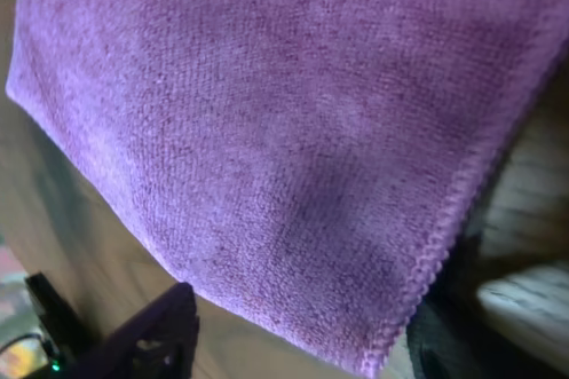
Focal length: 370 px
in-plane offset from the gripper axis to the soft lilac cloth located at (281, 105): left: 0.004 metres, up: 0.046 metres
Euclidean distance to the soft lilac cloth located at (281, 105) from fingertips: 0.053 metres
